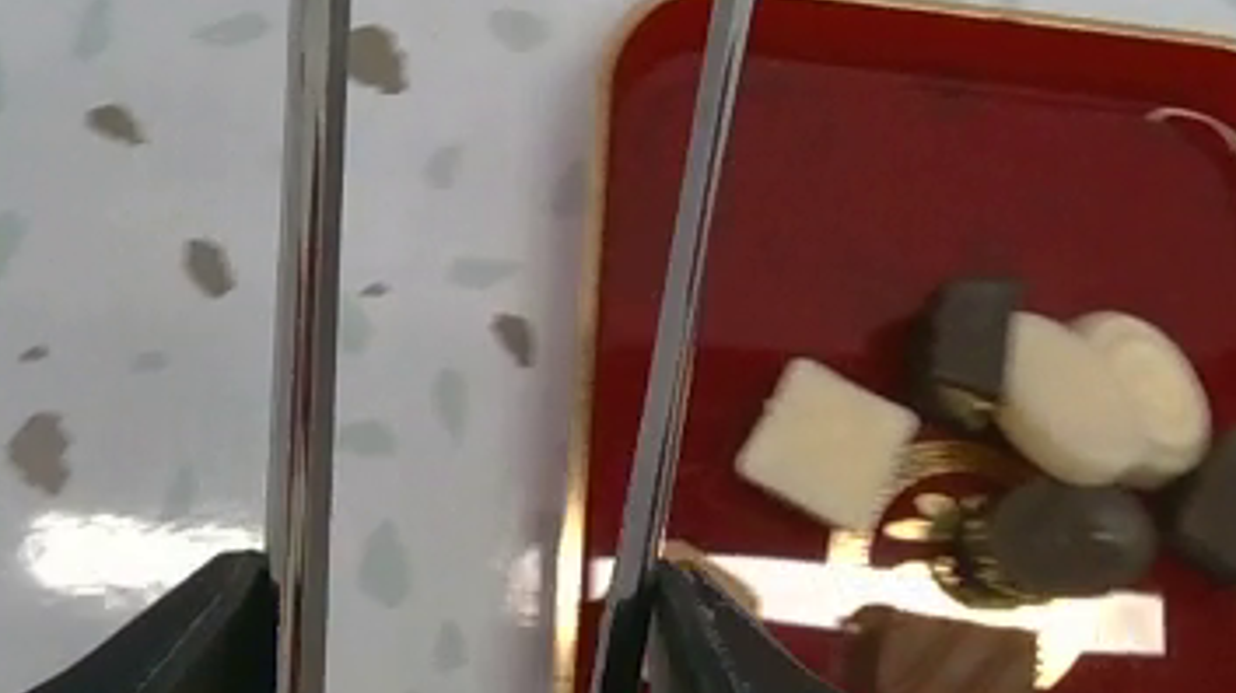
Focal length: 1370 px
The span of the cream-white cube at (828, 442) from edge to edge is 3 centimeters.
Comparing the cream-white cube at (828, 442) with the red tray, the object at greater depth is the red tray.
